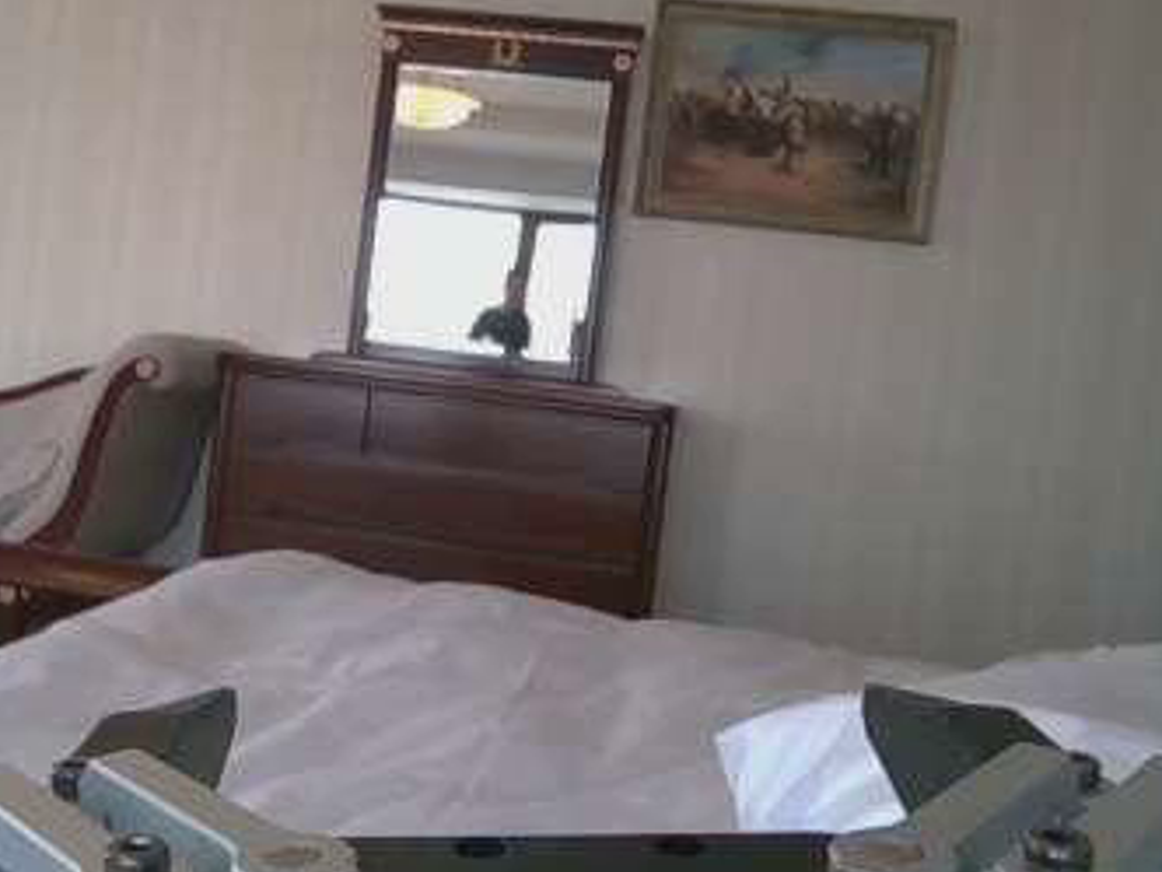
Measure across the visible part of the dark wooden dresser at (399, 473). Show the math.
Actual size ≈ 108.4 cm
Edges: (218, 451), (662, 507)
Apparent size = √((662 - 218)² + (507 - 451)²) = 448 px
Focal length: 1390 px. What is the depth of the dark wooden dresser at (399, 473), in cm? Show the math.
Depth = focal length × actual size / apparent size = 1390 × 108.4 / 448 = 336.3 cm
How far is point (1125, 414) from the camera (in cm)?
352.1
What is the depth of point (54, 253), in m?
3.878
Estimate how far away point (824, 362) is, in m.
3.620
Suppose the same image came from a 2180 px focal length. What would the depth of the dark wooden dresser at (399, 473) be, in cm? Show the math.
Depth = focal length × actual size / apparent size = 2180 × 108.4 / 448 = 527.5 cm
